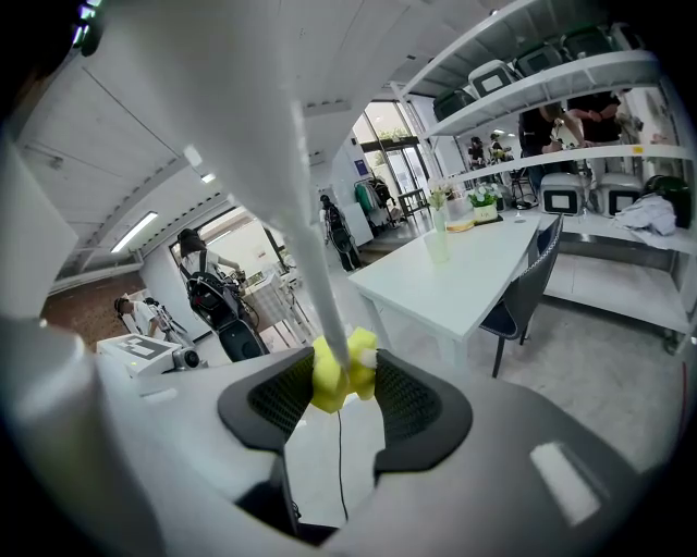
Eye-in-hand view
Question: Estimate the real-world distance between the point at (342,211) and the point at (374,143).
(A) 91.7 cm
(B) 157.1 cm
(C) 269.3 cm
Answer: C

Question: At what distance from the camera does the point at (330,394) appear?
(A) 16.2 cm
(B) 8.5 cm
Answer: B

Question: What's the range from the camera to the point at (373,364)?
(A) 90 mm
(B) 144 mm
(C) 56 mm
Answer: A

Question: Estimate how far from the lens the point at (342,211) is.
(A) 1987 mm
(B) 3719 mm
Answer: B

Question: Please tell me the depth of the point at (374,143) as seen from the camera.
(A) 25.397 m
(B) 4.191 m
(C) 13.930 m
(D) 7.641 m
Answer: B

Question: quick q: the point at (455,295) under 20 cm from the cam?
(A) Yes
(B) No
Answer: B

